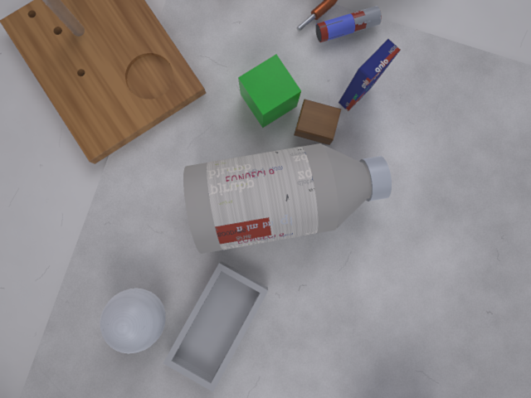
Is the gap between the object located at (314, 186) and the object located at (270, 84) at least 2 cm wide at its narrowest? Yes.
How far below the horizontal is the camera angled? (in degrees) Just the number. 85
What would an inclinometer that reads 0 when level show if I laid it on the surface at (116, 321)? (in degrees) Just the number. 16
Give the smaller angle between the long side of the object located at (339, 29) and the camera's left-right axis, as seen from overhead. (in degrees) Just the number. 18
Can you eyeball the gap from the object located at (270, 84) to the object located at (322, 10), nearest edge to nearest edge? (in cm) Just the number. 4
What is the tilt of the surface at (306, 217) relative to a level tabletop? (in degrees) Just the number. 39
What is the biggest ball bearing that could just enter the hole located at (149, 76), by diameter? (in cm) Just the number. 4
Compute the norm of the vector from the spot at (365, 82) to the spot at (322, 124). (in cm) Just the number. 5
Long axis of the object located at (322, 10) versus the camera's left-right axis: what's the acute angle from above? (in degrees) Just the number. 42
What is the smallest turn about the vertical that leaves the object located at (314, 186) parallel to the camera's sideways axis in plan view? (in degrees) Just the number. 10
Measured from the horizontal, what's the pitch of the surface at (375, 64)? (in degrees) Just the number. 0
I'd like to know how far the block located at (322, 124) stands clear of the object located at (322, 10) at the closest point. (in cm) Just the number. 6
